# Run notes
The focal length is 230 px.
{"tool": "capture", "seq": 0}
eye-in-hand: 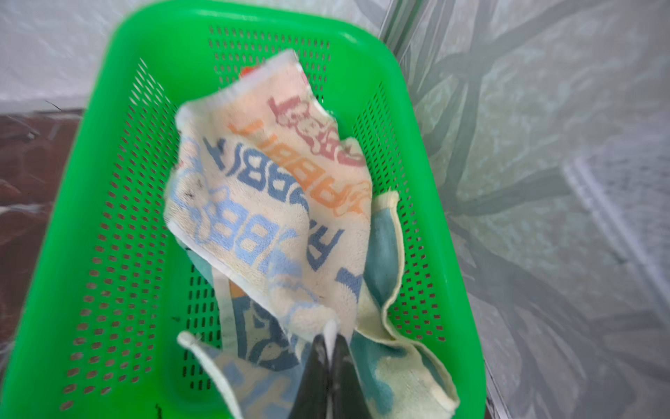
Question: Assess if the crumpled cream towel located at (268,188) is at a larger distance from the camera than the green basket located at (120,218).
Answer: Yes.

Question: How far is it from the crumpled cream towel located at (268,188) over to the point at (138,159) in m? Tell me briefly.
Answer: About 0.105 metres.

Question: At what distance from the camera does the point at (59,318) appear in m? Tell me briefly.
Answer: Roughly 0.125 metres.

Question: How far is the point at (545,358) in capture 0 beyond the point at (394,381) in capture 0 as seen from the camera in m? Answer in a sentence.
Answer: The point at (545,358) in capture 0 sits 0.080 metres further back.

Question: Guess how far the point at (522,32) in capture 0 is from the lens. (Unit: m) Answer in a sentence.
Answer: That's 0.205 metres.

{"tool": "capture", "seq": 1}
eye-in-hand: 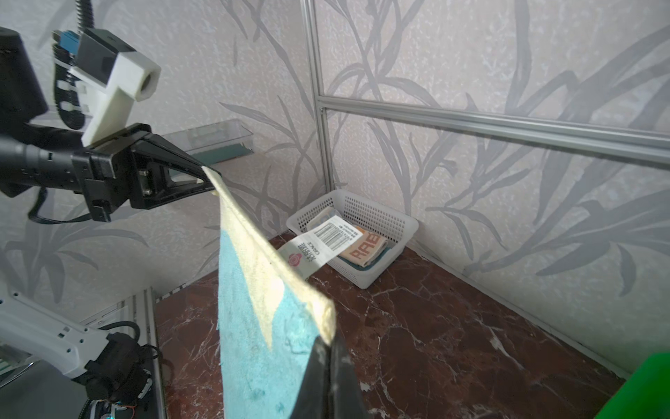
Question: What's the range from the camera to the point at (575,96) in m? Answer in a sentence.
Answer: It's roughly 0.374 metres from the lens.

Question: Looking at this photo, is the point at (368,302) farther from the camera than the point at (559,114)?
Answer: Yes.

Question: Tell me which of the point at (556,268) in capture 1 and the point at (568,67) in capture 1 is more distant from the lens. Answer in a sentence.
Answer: It's the point at (556,268) in capture 1.

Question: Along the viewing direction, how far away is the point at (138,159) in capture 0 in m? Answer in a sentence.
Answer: It's roughly 0.192 metres from the lens.

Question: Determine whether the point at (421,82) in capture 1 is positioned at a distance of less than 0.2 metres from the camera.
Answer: No.

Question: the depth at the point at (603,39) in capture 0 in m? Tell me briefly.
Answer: Somewhere near 0.164 metres.

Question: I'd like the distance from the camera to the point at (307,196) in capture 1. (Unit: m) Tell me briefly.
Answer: Roughly 1.020 metres from the viewpoint.

